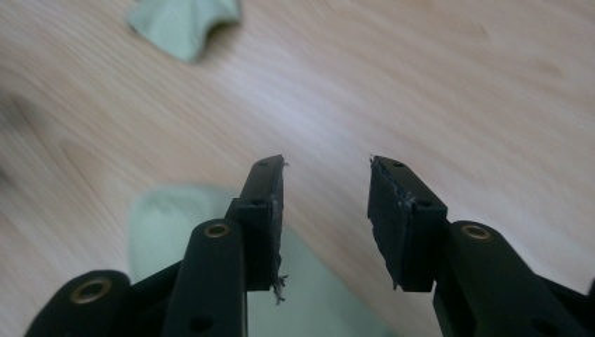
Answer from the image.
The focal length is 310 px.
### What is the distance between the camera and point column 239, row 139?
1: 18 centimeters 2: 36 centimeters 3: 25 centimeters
1

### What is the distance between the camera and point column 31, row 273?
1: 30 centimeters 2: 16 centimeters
2

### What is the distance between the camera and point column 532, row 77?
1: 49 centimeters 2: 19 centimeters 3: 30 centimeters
2

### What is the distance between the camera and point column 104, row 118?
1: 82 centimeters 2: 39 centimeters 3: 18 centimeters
3

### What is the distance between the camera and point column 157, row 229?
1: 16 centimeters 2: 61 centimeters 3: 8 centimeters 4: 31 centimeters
1

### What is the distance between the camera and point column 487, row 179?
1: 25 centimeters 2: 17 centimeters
2

